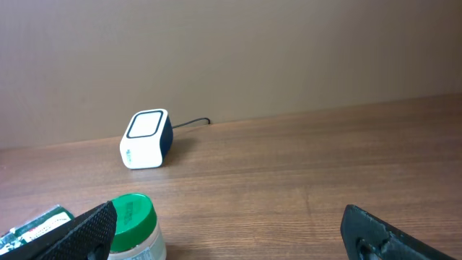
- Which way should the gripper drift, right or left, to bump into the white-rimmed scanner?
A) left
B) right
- A)
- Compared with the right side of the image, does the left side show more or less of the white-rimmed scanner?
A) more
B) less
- A)
